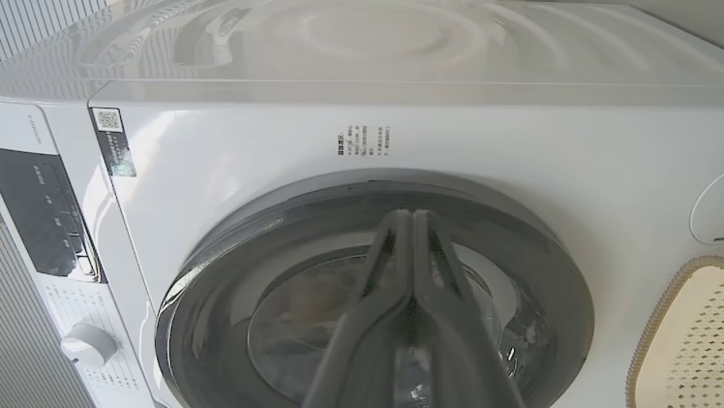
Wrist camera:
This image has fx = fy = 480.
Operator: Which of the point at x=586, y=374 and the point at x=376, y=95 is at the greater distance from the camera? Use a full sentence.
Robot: Of the point at x=586, y=374 and the point at x=376, y=95, the more distant from the viewpoint is the point at x=586, y=374.
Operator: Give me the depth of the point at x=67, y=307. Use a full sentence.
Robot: The scene depth at the point at x=67, y=307 is 54.5 cm.
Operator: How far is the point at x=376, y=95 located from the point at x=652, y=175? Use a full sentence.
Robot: The vector from the point at x=376, y=95 to the point at x=652, y=175 has a length of 27.9 cm.
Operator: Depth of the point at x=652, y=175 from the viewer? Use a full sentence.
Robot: Measured from the camera, the point at x=652, y=175 is 43.9 cm away.
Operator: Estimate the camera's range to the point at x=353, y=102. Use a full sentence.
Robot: The point at x=353, y=102 sits 41.1 cm from the camera.
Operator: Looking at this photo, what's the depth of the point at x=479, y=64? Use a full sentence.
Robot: Seen from the camera, the point at x=479, y=64 lies at a depth of 48.8 cm.
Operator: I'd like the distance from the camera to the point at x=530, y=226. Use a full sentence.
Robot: Along the camera's viewing axis, the point at x=530, y=226 is 44.0 cm out.
